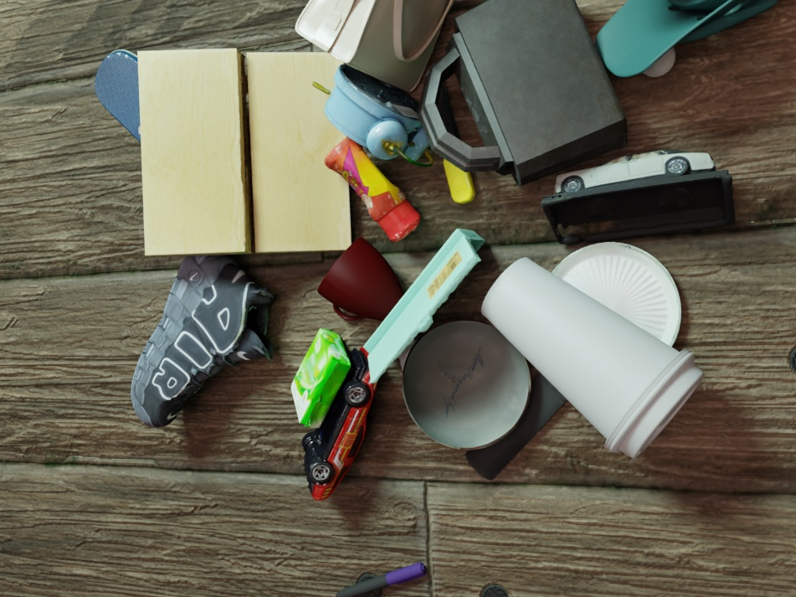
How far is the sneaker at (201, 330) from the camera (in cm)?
100.5
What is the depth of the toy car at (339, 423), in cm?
95.3
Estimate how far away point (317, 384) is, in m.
0.934
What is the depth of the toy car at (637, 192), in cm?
82.8
